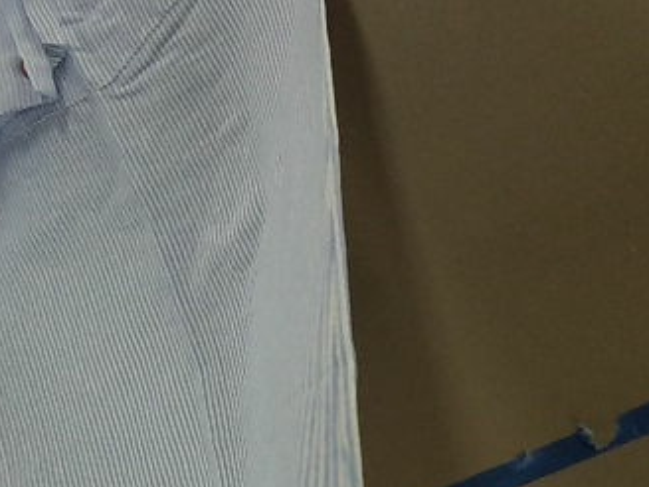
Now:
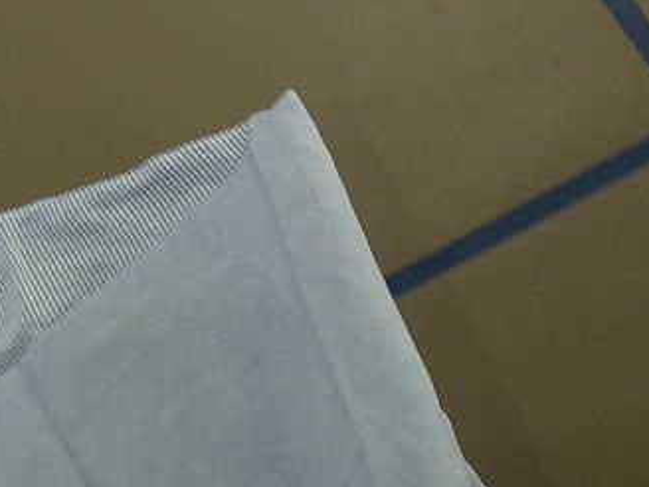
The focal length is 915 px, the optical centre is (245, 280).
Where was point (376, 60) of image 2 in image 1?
out of view
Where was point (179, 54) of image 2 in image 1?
out of view
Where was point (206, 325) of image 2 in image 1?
out of view
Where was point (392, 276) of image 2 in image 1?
out of view
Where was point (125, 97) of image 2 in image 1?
out of view
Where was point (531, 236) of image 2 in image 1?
out of view
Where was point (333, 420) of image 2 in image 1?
out of view
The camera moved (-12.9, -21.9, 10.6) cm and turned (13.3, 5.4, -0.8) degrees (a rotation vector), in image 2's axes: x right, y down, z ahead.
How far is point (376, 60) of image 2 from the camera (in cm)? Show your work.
Match in image 1: out of view, so can't triangulate
Depth ≈ 40.4 cm
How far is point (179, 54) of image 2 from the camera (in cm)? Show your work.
Match in image 1: out of view, so can't triangulate
Depth ≈ 44.1 cm
